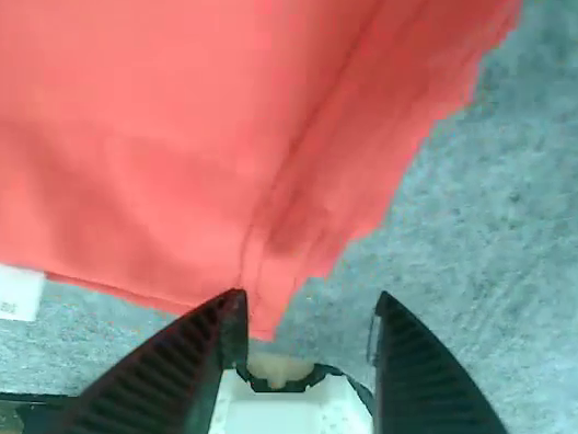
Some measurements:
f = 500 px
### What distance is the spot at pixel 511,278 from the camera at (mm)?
205mm

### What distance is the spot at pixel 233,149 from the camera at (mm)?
162mm

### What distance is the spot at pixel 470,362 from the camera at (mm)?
243mm

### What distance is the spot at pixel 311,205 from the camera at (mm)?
173mm

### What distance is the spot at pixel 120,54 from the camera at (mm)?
140mm

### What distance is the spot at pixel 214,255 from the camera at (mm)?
192mm

